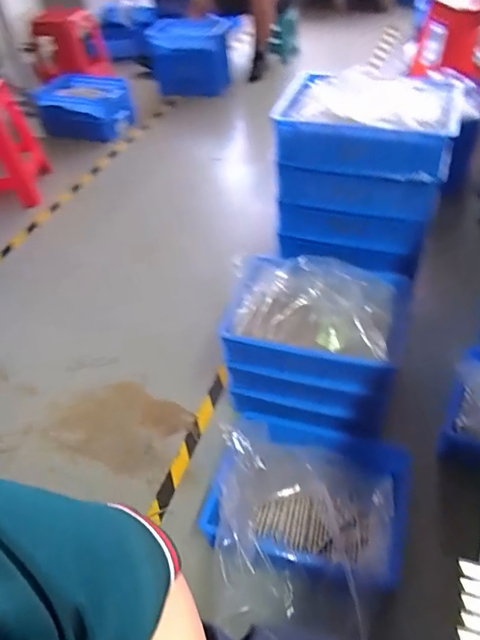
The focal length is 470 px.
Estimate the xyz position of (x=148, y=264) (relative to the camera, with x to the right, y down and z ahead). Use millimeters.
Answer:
(-397, -236, 2072)

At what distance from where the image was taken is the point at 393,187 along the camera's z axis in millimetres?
1100

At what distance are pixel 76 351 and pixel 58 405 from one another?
77.3 centimetres

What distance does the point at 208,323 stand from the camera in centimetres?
206.2

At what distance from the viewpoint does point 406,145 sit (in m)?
1.042

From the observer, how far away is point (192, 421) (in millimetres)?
1269

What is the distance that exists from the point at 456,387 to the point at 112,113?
213.9cm

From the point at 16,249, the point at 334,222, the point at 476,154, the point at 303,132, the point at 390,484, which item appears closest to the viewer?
the point at 390,484

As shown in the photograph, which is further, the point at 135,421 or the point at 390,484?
the point at 135,421

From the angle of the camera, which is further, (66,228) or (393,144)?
(66,228)

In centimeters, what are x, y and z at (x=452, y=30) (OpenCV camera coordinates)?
(100.3, -134.9, 223.9)

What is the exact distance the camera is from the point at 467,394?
111.0 centimetres

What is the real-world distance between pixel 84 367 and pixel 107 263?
749 millimetres

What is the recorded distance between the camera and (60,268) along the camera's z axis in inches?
80.51

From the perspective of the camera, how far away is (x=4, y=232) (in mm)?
1910

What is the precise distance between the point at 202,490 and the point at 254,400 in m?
0.258

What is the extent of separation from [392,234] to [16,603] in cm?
114.4

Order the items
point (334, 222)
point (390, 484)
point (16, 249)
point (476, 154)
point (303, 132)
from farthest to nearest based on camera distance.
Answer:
1. point (16, 249)
2. point (476, 154)
3. point (334, 222)
4. point (303, 132)
5. point (390, 484)

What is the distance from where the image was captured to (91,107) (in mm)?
2422

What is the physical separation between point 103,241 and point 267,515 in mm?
1410

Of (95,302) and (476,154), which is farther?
(95,302)

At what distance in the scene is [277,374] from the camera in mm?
1098

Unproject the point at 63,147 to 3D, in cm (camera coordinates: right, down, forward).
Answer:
(-87.7, -85.5, 242.1)
